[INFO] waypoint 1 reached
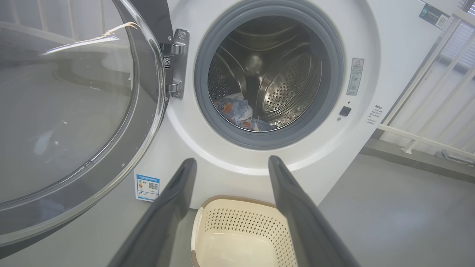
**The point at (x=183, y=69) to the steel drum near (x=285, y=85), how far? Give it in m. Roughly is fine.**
Somewhere around 0.45m.

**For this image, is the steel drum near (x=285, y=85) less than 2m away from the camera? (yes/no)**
yes

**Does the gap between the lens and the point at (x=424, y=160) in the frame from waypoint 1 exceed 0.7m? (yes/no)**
yes

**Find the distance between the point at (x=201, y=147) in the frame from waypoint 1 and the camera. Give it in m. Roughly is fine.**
The camera is 0.48m from the point at (x=201, y=147) in the frame from waypoint 1.

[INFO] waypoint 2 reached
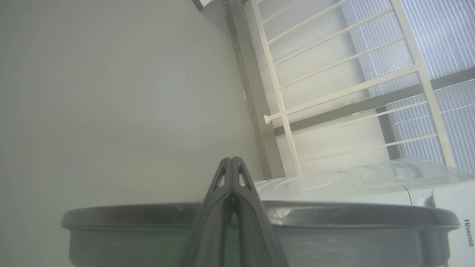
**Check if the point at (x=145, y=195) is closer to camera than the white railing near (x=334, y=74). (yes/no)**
yes

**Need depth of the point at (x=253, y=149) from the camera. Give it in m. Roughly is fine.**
Roughly 1.19m.

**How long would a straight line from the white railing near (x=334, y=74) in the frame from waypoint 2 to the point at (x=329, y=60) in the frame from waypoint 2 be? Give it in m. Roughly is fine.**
Around 0.09m.

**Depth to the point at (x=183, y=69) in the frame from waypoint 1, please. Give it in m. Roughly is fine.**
It's about 0.37m away.

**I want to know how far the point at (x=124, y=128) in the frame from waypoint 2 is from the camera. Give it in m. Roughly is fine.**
Maybe 0.56m.

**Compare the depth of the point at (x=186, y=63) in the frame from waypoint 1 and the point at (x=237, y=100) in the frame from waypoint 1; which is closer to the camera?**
The point at (x=186, y=63) in the frame from waypoint 1 is nearer the lens.

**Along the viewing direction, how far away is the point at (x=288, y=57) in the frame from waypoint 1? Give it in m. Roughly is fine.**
I'd estimate 0.65m.

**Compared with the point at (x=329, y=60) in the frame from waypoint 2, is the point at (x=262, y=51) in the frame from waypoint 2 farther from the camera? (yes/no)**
yes

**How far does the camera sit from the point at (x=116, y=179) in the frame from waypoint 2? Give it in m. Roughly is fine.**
0.50m from the camera.

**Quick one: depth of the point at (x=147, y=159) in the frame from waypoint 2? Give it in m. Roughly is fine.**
Roughly 0.59m from the viewpoint.

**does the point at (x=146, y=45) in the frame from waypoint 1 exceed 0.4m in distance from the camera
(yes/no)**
no

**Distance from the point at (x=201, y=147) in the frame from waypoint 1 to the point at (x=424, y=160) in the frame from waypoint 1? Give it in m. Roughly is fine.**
My estimate is 1.69m.

